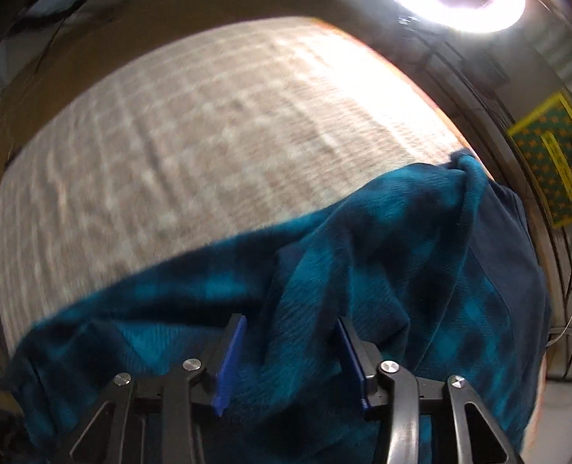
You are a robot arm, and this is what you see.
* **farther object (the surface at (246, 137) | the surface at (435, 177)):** The surface at (246, 137)
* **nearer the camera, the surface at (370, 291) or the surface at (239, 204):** The surface at (370, 291)
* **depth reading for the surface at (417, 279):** 0.166 m
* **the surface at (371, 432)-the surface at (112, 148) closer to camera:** The surface at (371, 432)
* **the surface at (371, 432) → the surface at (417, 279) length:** 0.124 m
